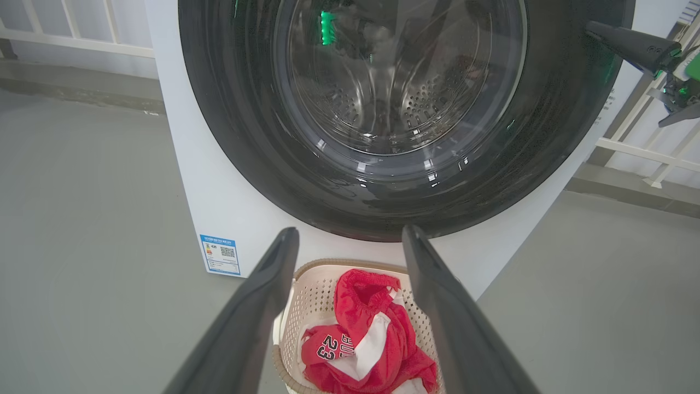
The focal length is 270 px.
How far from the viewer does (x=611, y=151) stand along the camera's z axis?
1494mm

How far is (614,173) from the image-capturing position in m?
1.49

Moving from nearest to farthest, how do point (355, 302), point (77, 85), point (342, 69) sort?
point (342, 69) < point (355, 302) < point (77, 85)

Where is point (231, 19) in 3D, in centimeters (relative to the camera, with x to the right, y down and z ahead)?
(-13.8, -21.8, 29.1)

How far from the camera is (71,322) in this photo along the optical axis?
482 mm

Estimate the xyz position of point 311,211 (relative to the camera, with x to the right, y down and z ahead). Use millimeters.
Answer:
(-66, 0, 431)

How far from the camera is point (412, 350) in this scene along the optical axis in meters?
0.49

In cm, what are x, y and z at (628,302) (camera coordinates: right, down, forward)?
(85.2, 28.1, 79.2)

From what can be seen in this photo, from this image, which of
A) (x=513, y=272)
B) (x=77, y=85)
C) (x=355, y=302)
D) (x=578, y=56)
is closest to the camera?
(x=578, y=56)

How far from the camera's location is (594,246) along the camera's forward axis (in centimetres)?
100.7

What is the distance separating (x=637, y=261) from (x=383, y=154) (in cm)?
120.9

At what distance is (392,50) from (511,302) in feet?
2.30

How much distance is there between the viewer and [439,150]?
0.42m

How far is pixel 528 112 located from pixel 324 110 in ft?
0.90

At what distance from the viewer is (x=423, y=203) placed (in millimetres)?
419

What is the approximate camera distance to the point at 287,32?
1.081 ft

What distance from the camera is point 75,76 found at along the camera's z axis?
4.093 feet

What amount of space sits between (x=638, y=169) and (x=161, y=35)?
2188 millimetres

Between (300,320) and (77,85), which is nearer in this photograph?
(300,320)

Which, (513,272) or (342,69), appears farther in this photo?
(513,272)

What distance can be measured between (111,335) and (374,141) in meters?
0.60

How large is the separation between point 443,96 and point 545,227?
96.1 centimetres

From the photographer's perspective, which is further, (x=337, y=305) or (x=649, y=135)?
(x=649, y=135)
